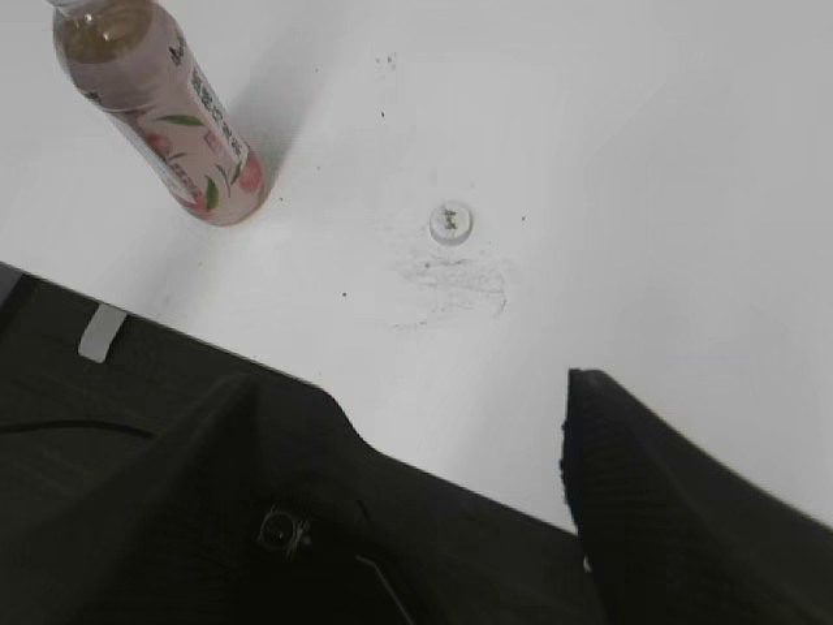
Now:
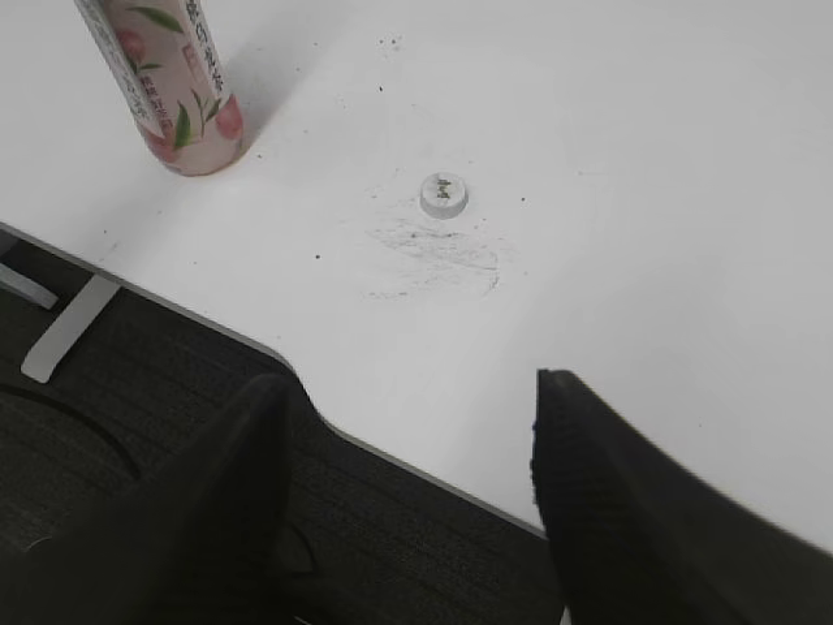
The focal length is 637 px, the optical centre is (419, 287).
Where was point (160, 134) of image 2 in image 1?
[193, 201]
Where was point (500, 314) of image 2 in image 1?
[510, 334]
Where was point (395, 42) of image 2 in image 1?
[391, 60]
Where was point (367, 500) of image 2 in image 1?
hidden
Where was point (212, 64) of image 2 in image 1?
[230, 135]
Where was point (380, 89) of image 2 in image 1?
[382, 114]
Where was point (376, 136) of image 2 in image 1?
[384, 166]
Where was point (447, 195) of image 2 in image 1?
[454, 226]
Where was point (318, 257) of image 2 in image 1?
[344, 294]
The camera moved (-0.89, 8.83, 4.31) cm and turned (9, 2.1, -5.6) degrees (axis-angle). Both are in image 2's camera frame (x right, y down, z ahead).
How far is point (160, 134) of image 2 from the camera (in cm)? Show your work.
Same point in image 1: (193, 201)
Lens distortion: small
Corrected for the turn = (193, 201) rotated by (-9, -2.1, 5.6) degrees = (174, 278)
Disparity in y = 278 - 134 = 144 px
Pixels from centre = 278 - 287 = -9 px
Depth = (focal length × move down - pixels from centre × move ahead) / disparity = (637 × 8.83 - (-9) × 4.31) / 144 = (5624.71 - (-38.79)) / 144 = 5663.5 / 144 = 39.3 cm
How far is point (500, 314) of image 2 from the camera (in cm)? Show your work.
Same point in image 1: (510, 334)
Lens distortion: small
Corrected for the turn = (510, 334) rotated by (-9, -2.1, 5.6) degrees = (478, 444)
Disparity in y = 444 - 314 = 130 px
Pixels from centre = 444 - 287 = 157 px
Depth = (focal length × move down - pixels from centre × move ahead) / disparity = (637 × 8.83 - 157 × 4.31) / 130 = (5624.71 - 676.67) / 130 = 4948.04 / 130 = 38.1 cm
